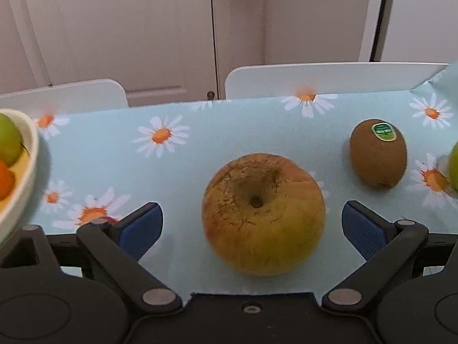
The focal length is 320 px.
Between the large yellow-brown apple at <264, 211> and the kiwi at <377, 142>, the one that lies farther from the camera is the kiwi.
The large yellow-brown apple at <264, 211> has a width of 7.0 centimetres.
